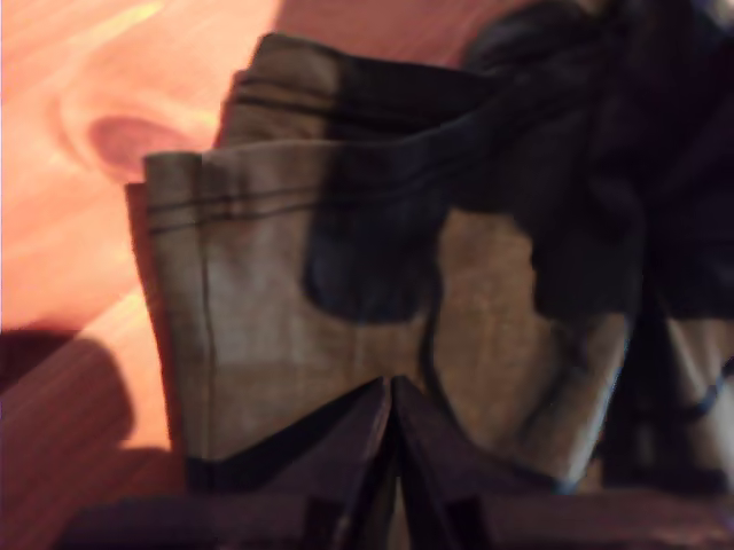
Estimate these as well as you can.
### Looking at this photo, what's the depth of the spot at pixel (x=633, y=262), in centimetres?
That's 16.9 centimetres.

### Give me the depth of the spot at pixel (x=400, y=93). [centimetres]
Somewhere near 15.9 centimetres.

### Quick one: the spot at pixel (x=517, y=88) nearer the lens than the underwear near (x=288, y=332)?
No.

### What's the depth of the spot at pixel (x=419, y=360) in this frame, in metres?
Maybe 0.147 metres.

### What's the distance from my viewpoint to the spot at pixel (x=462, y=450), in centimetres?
9.2 centimetres or so.

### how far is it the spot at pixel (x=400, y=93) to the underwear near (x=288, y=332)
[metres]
roughly 0.081 metres

